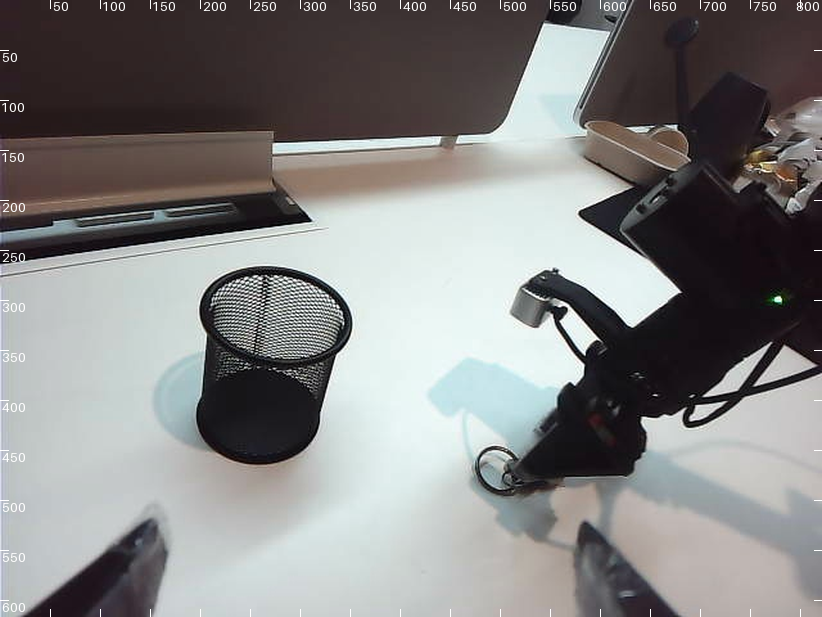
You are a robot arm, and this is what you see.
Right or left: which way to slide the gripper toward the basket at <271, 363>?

left

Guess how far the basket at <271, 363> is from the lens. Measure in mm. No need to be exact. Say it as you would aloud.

three hundred twenty-six millimetres

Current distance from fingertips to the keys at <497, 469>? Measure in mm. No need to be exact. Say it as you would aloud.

three hundred fifty-four millimetres

